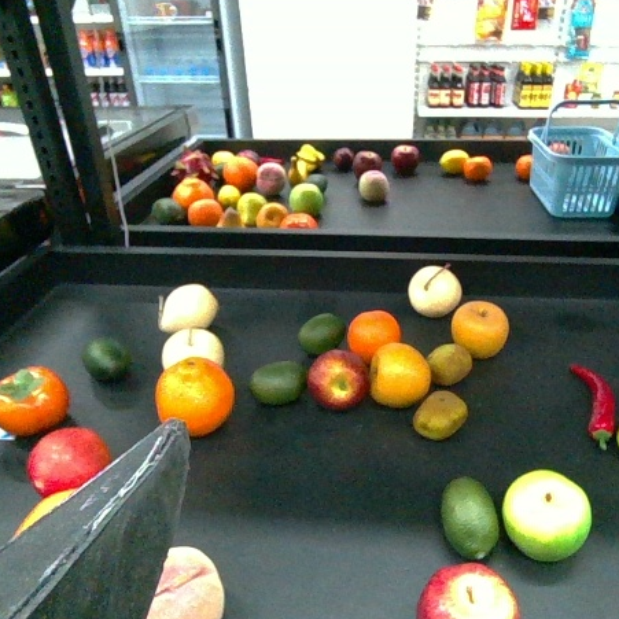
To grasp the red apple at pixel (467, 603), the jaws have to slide right.
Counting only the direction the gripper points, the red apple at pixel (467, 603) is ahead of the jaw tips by 0.181 m.
